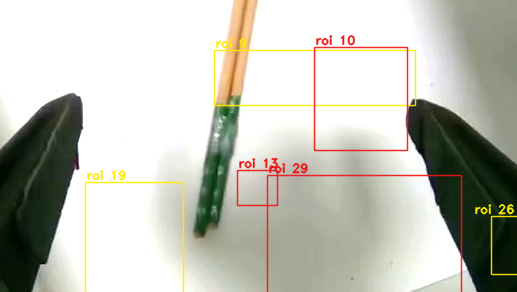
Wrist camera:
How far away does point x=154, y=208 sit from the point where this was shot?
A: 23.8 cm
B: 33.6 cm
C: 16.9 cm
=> A: 23.8 cm
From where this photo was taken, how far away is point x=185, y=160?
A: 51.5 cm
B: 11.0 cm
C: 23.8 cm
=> C: 23.8 cm
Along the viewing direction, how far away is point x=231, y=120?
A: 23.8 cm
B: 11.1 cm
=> A: 23.8 cm
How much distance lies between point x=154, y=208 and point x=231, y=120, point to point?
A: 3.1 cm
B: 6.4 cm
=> B: 6.4 cm
